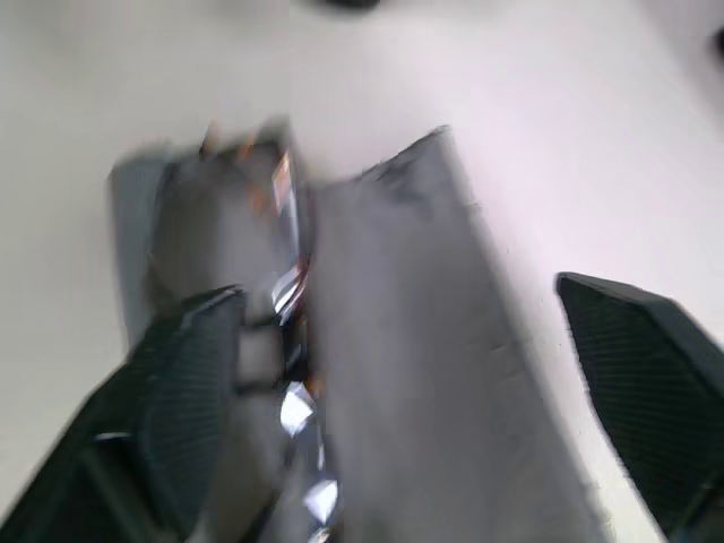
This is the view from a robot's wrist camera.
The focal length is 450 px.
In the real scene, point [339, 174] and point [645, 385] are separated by 135 mm, point to point.
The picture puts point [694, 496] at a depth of 62 mm.
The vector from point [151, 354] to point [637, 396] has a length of 78 mm.
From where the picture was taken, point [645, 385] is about 71 mm away.
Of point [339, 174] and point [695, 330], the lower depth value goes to point [695, 330].
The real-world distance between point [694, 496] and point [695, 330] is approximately 24 mm.
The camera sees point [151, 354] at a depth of 66 mm.
